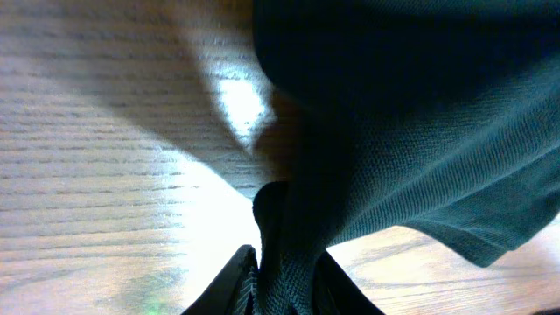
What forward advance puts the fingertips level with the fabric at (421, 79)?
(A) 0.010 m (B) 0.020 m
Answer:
(A)
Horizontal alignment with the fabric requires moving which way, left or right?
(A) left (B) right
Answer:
(B)
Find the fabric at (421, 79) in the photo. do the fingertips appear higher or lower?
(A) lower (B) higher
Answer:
(A)
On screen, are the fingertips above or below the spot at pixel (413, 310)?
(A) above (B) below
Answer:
(A)
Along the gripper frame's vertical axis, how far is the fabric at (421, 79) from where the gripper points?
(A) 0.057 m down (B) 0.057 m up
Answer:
(B)
